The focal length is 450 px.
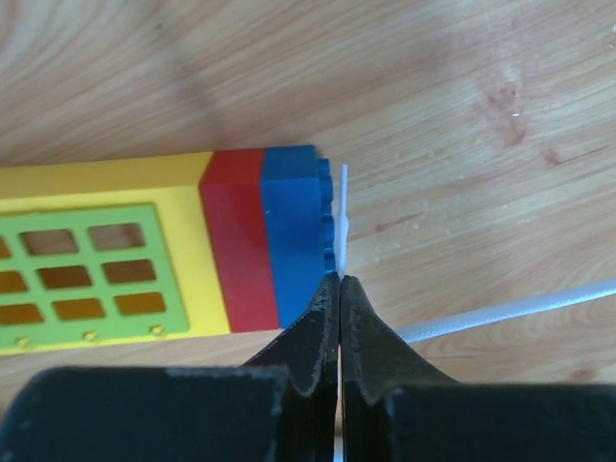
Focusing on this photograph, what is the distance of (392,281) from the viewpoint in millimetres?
205

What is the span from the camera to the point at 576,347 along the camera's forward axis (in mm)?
230

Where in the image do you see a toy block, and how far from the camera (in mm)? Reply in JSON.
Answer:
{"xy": [116, 253], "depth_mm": 156}

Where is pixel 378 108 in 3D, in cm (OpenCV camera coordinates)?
(2.7, -4.6, 16.5)

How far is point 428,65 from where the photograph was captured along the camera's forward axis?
0.16 m

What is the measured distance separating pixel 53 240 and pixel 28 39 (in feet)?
0.22

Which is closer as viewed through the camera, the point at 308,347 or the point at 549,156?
the point at 308,347

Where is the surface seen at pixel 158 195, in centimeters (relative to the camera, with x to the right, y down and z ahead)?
(-4.8, -1.1, 14.8)

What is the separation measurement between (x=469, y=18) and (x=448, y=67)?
0.057 ft

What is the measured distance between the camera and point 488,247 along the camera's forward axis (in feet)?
0.64

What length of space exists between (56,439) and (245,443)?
0.043 ft

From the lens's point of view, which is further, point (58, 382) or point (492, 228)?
point (492, 228)

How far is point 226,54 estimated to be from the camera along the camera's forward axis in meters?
0.16

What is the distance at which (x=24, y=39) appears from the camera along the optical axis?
153 mm

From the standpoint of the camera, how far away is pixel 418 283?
0.21m

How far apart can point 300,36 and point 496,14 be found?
0.224ft

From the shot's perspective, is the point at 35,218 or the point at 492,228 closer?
the point at 35,218

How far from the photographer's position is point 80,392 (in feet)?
0.11
